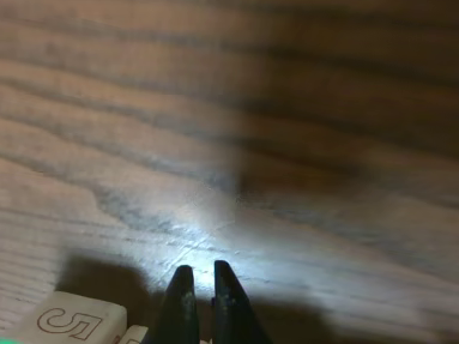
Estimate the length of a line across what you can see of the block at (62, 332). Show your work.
True span ≈ 3.5 cm
Edge pixels: (10, 332), (124, 332)
Span in pixels = 124 - 10 = 114 px
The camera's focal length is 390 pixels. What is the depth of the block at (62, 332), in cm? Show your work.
Depth = focal length · true span / span in pixels = 390 · 3.5 / 114 = 12.0 cm
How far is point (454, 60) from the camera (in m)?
0.10
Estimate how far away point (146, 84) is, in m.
0.12
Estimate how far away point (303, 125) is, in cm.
11.4
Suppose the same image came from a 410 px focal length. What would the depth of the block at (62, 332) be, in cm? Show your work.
Depth = focal length · true span / span in pixels = 410 · 3.5 / 114 = 12.6 cm
